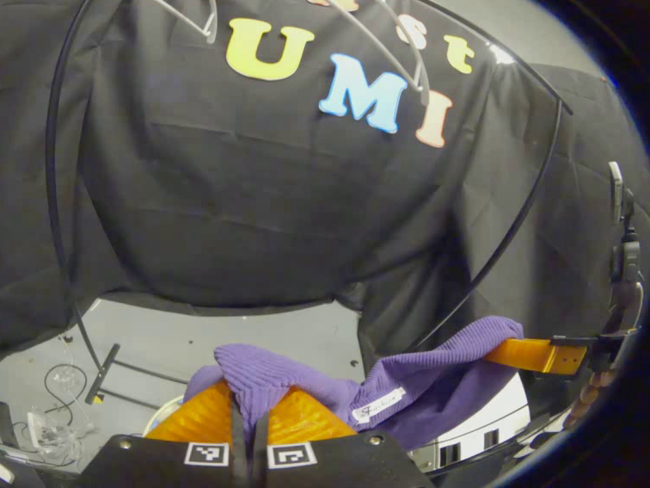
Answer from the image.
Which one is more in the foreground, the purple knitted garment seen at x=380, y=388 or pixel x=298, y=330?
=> the purple knitted garment seen at x=380, y=388
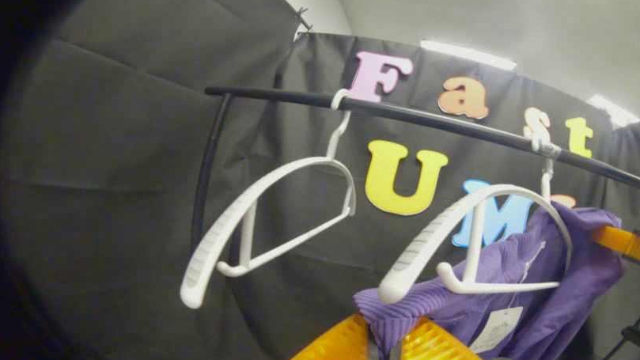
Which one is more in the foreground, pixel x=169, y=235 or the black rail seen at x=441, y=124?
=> the black rail seen at x=441, y=124
